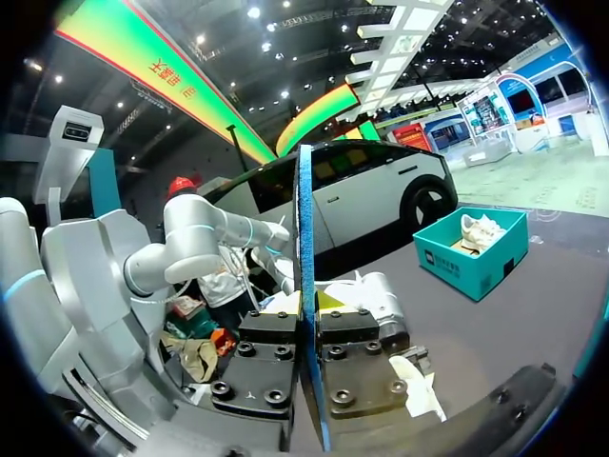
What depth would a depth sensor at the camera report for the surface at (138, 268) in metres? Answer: 0.36 m
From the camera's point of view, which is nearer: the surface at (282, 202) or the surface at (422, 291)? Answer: The surface at (422, 291)
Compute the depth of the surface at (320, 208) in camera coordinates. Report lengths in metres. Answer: 2.68 m
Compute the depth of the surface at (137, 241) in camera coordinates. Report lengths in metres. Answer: 0.43 m
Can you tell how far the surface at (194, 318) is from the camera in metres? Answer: 2.01 m
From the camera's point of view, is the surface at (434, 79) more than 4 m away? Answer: Yep
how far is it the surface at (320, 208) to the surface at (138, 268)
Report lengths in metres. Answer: 2.41 m
